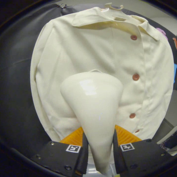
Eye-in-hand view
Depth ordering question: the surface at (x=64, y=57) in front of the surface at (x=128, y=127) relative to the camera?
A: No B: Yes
B
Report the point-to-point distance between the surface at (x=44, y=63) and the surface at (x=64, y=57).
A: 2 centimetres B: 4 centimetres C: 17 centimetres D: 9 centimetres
B
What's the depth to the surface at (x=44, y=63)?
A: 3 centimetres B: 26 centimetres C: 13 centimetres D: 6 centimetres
C
